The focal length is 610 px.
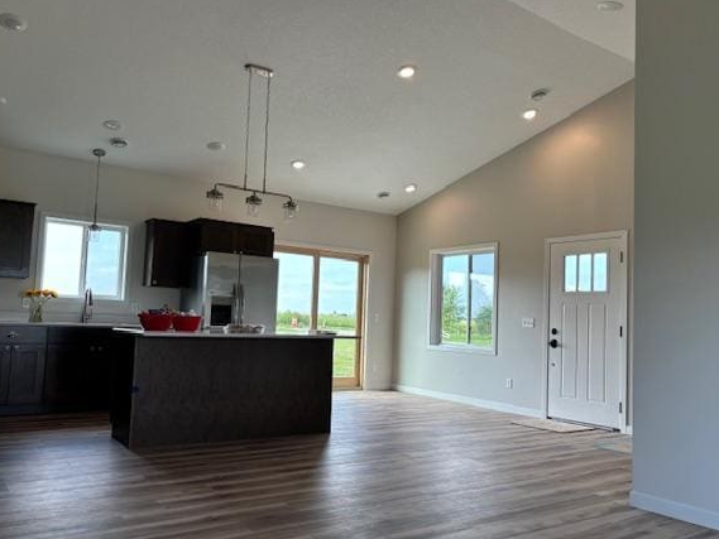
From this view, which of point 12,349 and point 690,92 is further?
point 12,349

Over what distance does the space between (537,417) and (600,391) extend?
0.84 meters

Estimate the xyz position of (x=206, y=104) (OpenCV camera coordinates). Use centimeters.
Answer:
(-146, -158, 581)

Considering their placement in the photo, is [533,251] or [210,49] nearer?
[210,49]

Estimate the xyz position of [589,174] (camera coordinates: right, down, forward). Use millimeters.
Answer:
(2508, -1033, 6675)

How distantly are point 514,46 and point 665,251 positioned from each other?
2.72 metres

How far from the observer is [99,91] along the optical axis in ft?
17.8

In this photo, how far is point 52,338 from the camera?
598cm

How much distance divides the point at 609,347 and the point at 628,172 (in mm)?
1815

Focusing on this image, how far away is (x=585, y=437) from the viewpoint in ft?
19.1

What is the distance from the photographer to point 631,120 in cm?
629

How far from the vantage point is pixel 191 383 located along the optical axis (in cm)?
487

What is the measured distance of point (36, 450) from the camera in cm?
442

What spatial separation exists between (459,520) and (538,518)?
0.46 m

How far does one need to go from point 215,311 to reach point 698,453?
4936 mm

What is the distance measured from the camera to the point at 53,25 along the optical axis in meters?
4.52

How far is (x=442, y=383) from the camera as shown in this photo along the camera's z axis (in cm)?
827

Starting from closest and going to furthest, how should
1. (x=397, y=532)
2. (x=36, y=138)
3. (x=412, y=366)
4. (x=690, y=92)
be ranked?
(x=397, y=532)
(x=690, y=92)
(x=36, y=138)
(x=412, y=366)

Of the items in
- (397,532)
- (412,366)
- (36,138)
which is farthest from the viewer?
(412,366)

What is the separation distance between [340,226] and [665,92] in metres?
5.57

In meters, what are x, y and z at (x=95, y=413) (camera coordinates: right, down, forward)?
(-2.69, 1.47, 6.14)

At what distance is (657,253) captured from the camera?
11.9 feet

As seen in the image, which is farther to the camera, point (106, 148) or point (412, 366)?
point (412, 366)
